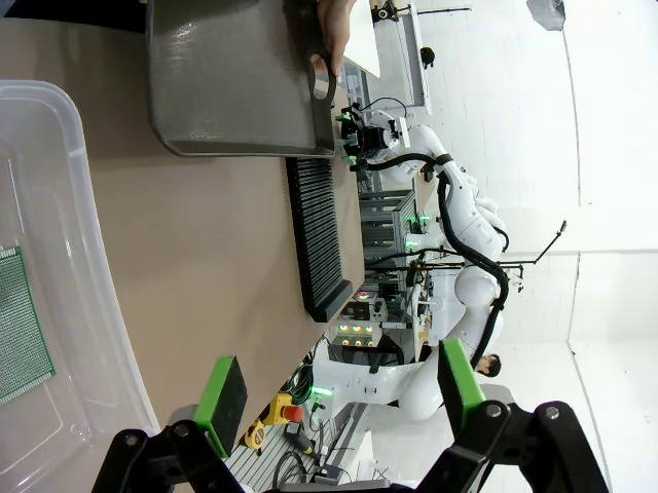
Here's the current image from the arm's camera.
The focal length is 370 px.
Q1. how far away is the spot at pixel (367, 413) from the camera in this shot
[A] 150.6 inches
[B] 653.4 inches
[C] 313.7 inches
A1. A

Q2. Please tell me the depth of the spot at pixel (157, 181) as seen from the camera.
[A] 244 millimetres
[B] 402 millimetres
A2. B

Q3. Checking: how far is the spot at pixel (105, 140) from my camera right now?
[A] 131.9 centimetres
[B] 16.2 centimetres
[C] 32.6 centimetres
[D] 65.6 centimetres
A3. C

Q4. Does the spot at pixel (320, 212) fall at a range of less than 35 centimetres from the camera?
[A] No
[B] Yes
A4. A

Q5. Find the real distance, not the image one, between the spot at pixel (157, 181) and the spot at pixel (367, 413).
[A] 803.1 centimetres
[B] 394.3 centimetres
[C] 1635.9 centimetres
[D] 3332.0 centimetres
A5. B

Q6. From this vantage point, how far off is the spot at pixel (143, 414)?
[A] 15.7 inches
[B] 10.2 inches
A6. B

